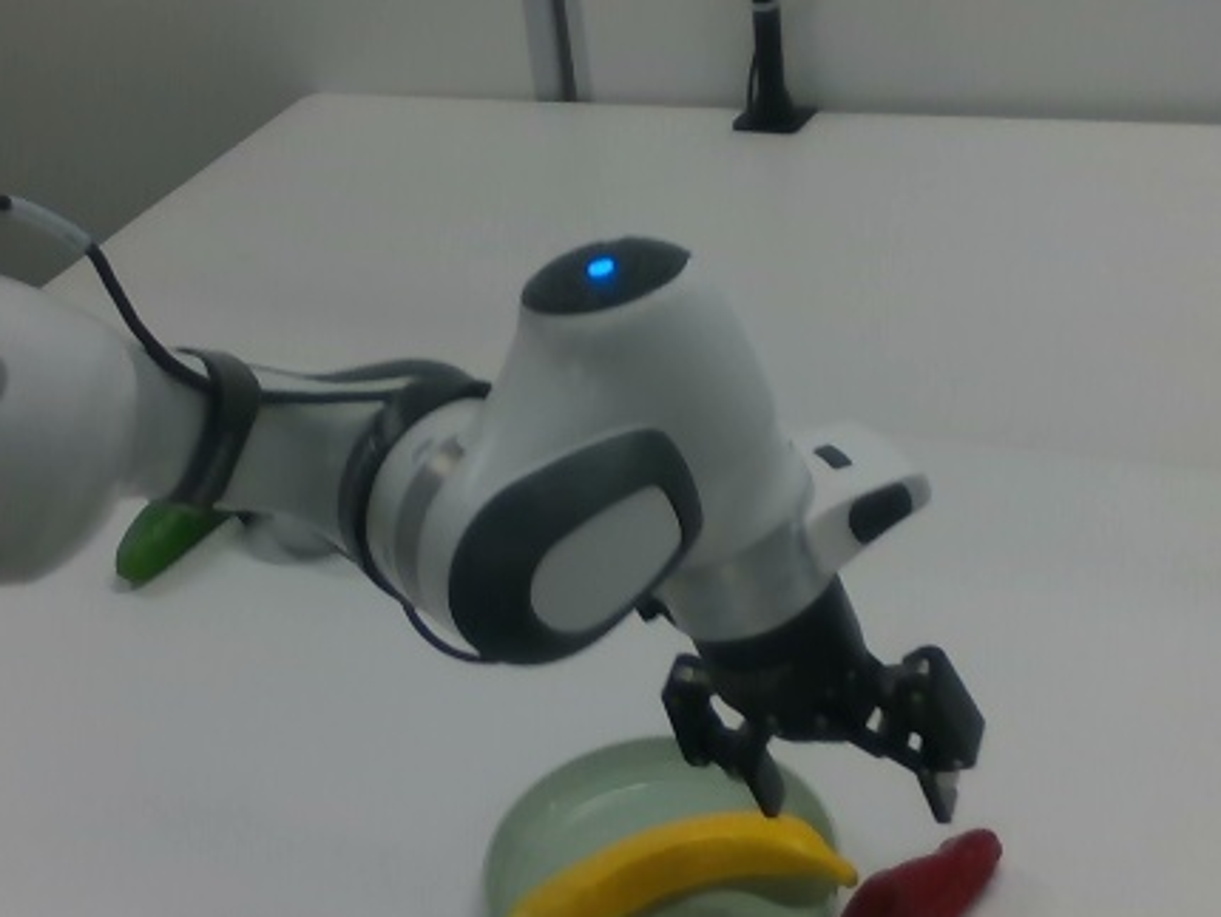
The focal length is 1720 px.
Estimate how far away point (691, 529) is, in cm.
69.7
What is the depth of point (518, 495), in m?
0.659
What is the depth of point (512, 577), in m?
0.657
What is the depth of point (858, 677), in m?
0.798
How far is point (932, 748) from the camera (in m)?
0.822
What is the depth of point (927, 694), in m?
0.784
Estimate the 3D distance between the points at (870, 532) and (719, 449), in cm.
10.3
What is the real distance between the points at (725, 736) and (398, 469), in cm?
27.4
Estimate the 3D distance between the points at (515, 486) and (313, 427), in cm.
11.5
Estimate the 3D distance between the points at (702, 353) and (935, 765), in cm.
26.2
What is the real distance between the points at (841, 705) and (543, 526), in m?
0.229
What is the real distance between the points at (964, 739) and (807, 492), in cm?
15.4
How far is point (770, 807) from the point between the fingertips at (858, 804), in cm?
4.5
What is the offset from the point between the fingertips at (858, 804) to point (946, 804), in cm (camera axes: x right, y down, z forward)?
3.6, -0.7, -3.7
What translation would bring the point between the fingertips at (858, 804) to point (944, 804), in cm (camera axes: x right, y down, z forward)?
3.4, -0.7, -3.9
